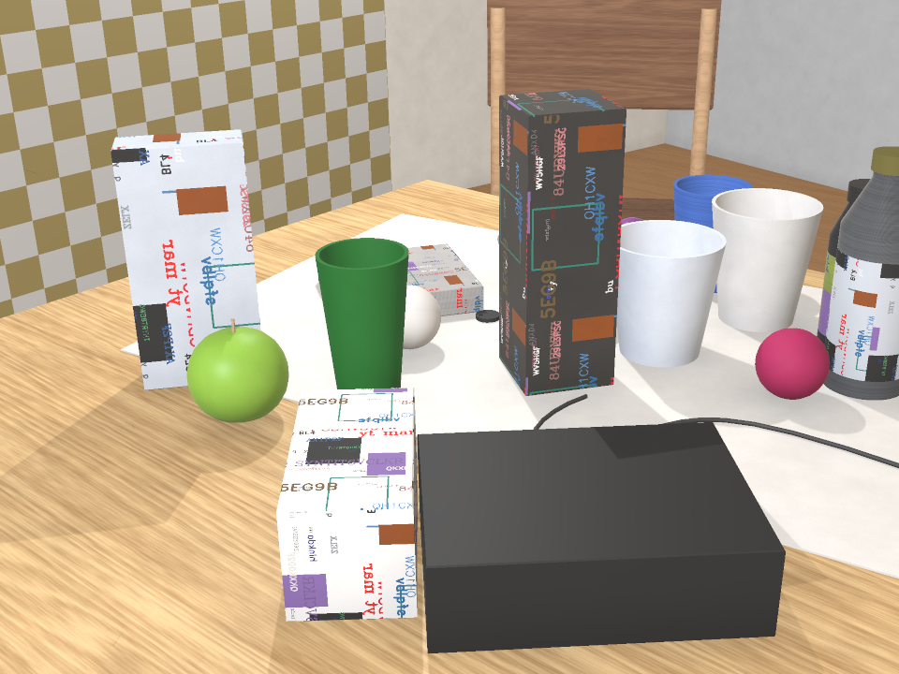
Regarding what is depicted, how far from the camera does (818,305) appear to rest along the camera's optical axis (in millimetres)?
992

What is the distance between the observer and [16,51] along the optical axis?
1.025 meters

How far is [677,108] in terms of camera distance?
210.0 cm

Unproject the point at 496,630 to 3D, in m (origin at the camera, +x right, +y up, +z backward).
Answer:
(0.024, -0.149, -0.575)

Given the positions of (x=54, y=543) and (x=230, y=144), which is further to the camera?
(x=230, y=144)

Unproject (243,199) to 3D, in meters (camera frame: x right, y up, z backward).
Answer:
(-0.149, 0.099, -0.817)

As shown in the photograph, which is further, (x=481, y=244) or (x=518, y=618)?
(x=481, y=244)

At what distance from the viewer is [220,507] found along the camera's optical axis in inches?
28.03

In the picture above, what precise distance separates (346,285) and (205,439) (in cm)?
14.7

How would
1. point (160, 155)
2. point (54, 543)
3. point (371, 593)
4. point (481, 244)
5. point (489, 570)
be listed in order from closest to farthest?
point (489, 570) < point (371, 593) < point (54, 543) < point (160, 155) < point (481, 244)

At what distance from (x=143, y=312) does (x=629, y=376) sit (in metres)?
0.369

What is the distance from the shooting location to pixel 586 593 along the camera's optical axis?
1.867 ft

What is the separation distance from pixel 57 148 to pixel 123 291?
15.7 centimetres

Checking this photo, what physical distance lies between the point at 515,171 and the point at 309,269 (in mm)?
353

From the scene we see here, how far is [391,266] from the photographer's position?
78.5 cm

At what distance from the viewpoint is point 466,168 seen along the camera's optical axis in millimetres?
3848

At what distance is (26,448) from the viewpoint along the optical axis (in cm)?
78.5
